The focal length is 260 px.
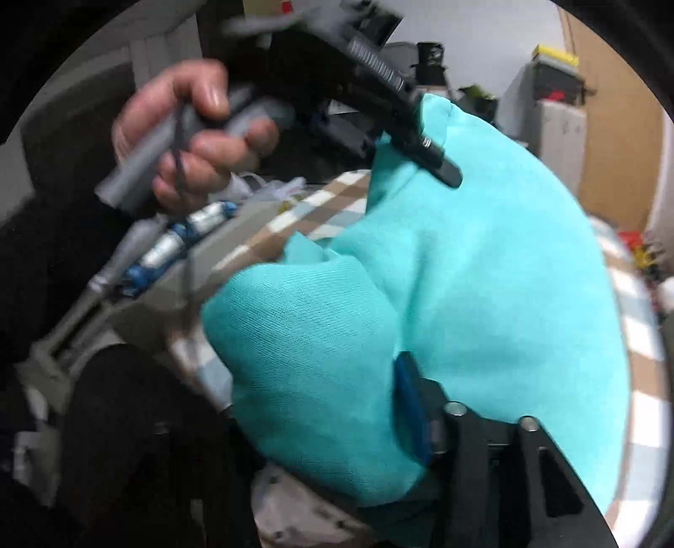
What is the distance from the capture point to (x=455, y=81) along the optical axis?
3.883 ft

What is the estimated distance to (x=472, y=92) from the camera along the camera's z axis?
1.04 m

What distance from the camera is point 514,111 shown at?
43.42 inches

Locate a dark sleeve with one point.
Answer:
(105, 421)

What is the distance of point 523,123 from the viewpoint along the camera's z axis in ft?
3.66

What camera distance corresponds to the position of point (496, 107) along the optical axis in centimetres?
106.2

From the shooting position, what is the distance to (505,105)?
1108 millimetres
